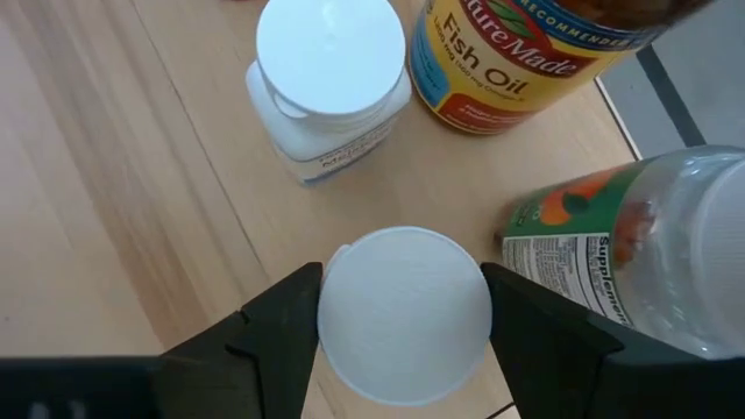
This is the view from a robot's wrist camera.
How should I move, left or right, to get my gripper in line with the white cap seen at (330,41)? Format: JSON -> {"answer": "left"}
